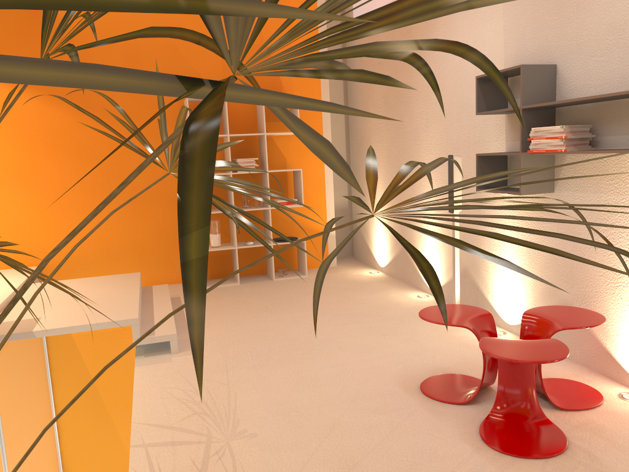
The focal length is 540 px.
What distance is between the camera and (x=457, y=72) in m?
4.40

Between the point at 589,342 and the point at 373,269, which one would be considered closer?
the point at 589,342

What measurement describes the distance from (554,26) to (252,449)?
9.82 ft

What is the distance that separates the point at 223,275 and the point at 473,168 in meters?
3.20

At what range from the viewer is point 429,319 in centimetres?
298

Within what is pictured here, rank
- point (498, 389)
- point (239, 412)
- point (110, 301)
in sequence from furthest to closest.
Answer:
point (110, 301)
point (239, 412)
point (498, 389)

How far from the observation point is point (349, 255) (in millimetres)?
7254

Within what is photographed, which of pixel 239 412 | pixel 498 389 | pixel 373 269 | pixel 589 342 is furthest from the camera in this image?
pixel 373 269

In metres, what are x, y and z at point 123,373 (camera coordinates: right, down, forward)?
(-2.14, 1.54, 6.10)

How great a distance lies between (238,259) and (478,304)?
115 inches

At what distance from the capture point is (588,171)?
3182mm

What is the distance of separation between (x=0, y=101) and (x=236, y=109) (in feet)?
7.69

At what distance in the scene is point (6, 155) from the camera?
5481mm

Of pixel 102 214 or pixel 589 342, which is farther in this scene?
pixel 102 214

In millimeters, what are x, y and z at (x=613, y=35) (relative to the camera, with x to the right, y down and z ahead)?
(1610, -1078, 2929)

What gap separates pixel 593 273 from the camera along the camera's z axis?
3220 mm

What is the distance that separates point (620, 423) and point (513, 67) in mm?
2087

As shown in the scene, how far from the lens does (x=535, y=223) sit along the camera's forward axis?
366cm

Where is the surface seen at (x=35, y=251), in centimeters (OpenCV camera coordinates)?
(-291, 16, 567)

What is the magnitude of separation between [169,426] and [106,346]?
11.5 feet

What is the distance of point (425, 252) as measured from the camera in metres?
5.18

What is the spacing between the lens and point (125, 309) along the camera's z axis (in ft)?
13.3

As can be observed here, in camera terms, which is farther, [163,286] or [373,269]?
[373,269]
